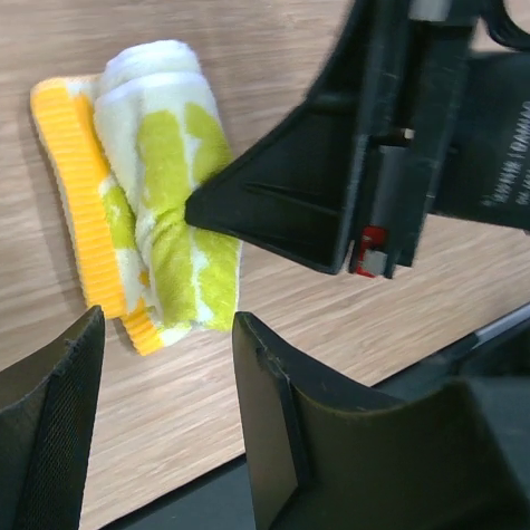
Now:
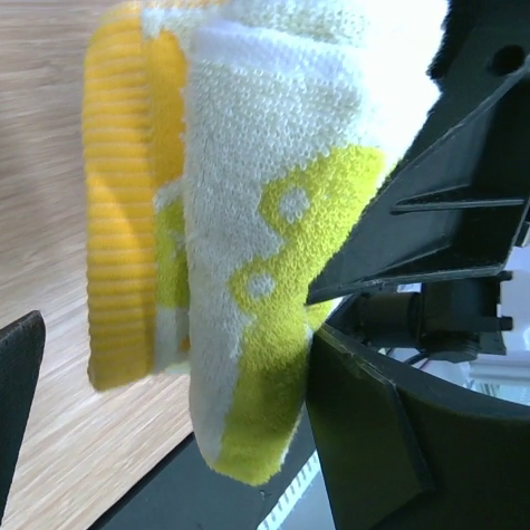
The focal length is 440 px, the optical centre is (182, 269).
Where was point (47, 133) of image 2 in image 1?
hidden
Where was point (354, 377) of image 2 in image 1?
on the gripper
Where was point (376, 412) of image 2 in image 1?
on the gripper
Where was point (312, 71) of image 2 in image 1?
moved
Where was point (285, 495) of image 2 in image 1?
out of view
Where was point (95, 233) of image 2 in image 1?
moved
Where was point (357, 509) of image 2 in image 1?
on the gripper
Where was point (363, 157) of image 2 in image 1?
moved
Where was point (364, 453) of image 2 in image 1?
on the gripper
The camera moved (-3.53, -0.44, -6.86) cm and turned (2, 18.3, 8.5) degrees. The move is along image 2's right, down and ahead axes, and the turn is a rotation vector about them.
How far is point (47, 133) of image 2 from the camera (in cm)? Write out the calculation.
In image 1: hidden, so can't triangulate
Depth by eye ≈ 28.4 cm
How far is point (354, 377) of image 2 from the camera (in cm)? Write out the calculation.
In image 1: it moves with the camera, so can't triangulate
Depth by eye ≈ 9.9 cm
